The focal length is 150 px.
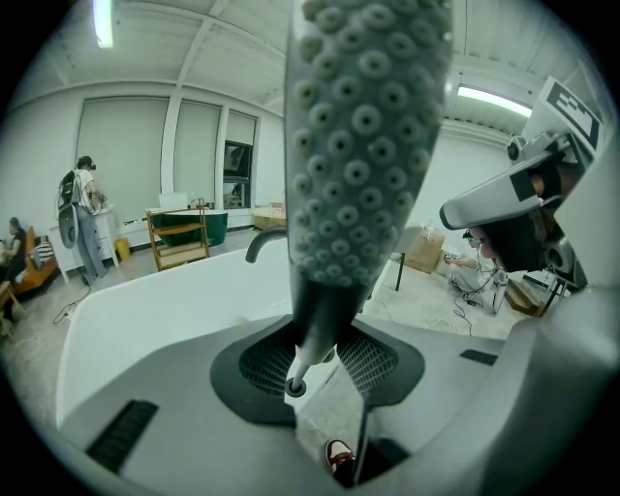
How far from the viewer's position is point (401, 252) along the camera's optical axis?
45.38 inches

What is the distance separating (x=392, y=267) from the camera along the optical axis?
196.2 centimetres

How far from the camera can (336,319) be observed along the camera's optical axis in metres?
0.064

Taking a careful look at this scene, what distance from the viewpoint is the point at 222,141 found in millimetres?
2132

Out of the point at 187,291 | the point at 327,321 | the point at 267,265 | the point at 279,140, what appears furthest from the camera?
the point at 279,140

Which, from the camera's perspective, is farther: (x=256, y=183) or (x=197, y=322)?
(x=256, y=183)

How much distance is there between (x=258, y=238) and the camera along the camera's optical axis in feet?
0.921

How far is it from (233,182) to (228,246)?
1.493 metres

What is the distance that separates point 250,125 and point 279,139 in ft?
2.479

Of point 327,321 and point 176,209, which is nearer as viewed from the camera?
point 327,321

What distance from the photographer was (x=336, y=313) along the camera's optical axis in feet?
0.202

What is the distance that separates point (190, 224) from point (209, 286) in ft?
4.912

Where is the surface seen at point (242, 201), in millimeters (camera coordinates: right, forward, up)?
(-1547, 3049, 975)

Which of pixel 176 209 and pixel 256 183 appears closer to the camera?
pixel 176 209

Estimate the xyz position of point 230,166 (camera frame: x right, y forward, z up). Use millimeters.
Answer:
(-1657, 2547, 1616)

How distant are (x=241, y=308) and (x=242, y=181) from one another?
2.963m

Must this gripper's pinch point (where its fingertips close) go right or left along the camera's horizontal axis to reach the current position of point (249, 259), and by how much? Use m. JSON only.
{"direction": "left", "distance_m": 0.141}

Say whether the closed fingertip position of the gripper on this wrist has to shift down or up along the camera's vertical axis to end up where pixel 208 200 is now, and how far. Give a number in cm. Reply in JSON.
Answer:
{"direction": "up", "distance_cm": 92.2}

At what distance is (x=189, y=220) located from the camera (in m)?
1.587

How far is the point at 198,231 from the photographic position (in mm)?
1737

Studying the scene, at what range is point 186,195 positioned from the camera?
1313mm

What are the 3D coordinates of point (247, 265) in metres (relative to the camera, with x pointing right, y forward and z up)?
(-0.377, 0.818, -0.124)

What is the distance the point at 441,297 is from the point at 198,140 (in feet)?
14.242

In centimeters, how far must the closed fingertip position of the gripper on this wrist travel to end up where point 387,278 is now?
188.9

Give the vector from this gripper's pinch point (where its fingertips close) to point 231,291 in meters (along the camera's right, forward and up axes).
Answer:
(-0.455, 0.625, -0.204)

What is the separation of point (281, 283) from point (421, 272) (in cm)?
205.7

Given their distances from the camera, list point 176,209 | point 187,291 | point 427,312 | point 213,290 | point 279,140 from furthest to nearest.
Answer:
point 279,140, point 176,209, point 427,312, point 213,290, point 187,291
